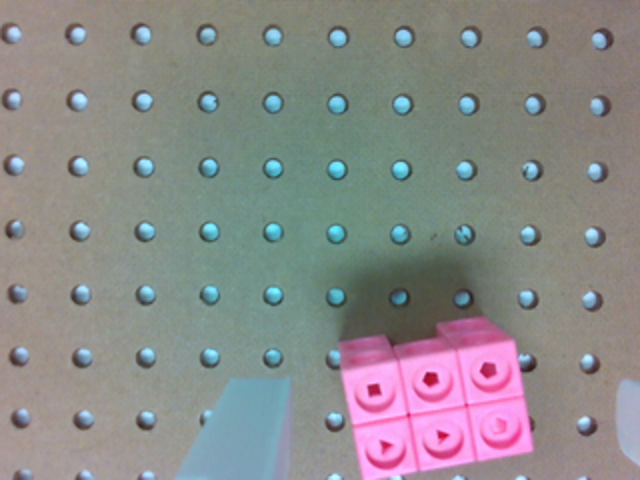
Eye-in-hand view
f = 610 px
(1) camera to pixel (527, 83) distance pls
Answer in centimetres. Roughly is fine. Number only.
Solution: 24
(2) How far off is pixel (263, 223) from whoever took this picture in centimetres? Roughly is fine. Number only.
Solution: 24
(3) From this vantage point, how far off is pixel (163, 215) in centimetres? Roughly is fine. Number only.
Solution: 24
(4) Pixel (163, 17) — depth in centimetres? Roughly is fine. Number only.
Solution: 24
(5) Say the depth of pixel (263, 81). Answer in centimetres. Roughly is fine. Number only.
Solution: 24
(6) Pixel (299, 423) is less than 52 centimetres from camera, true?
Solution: Yep
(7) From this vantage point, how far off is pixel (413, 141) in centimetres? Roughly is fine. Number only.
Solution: 24
